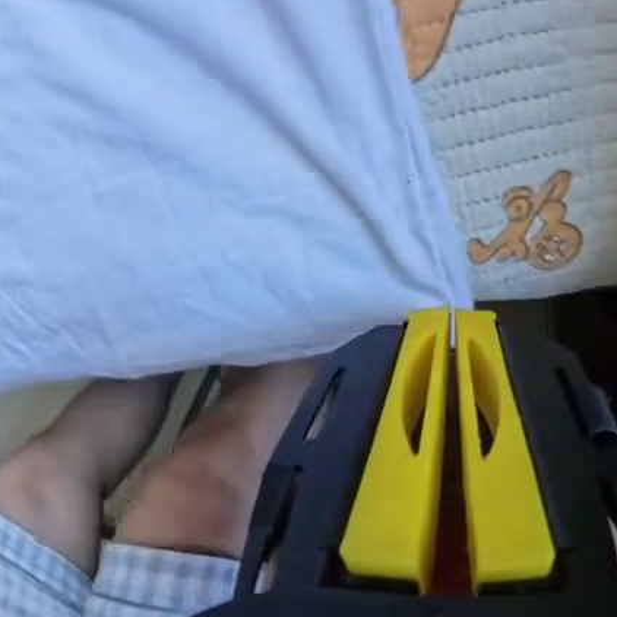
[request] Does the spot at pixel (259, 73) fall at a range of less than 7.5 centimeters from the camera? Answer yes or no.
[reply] no
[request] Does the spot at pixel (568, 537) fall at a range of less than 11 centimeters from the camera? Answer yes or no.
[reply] yes
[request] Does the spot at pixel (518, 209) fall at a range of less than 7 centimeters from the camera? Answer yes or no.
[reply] no
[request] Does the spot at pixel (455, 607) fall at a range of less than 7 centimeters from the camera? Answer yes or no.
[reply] yes
